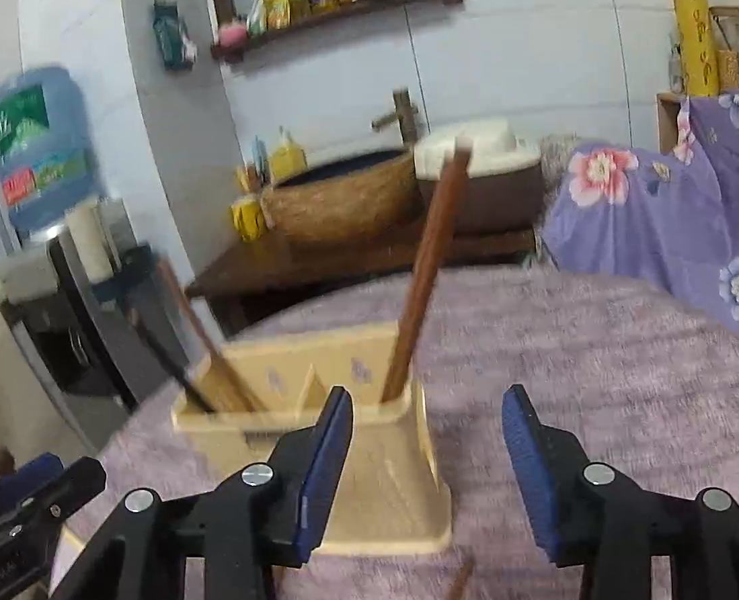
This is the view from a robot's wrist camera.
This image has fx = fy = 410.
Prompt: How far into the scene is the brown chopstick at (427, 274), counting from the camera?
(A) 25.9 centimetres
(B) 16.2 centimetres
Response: (B)

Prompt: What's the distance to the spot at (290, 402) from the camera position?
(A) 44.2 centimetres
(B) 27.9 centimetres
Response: (B)

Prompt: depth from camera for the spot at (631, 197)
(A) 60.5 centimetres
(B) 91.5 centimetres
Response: (A)

